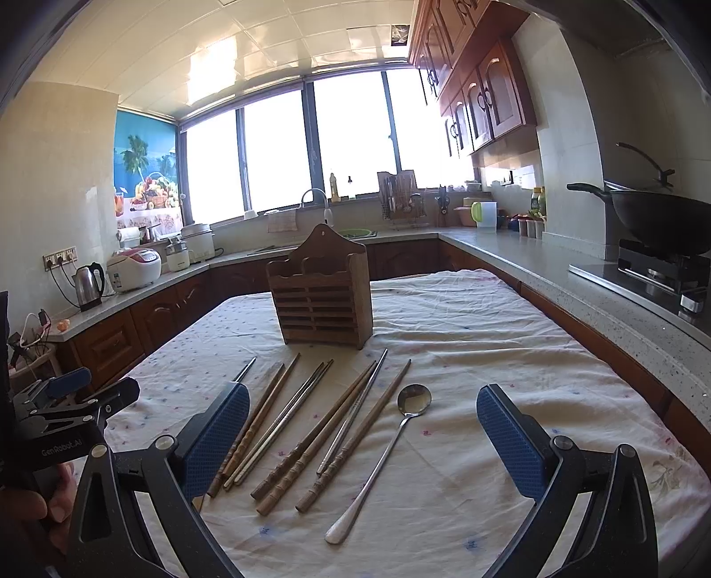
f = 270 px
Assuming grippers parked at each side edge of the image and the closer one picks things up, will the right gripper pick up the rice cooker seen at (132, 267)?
no
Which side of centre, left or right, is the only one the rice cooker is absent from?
right
